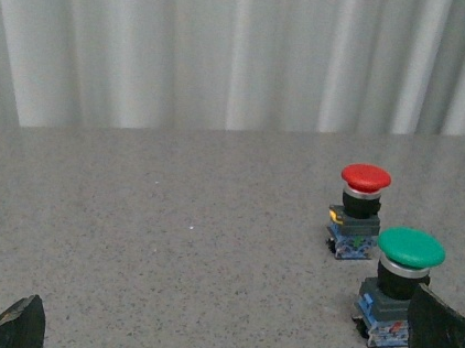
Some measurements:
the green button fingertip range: 206 millimetres.
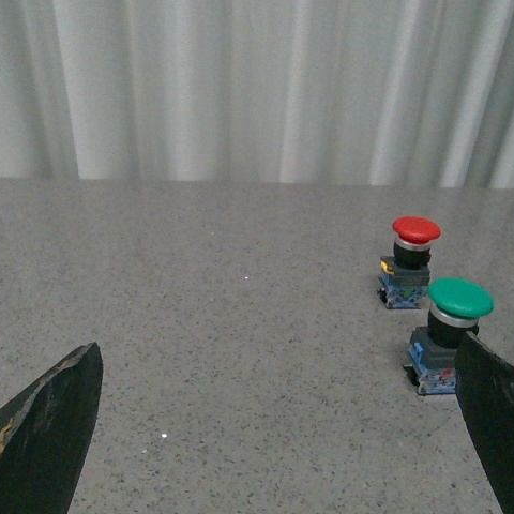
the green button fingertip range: 206 millimetres.
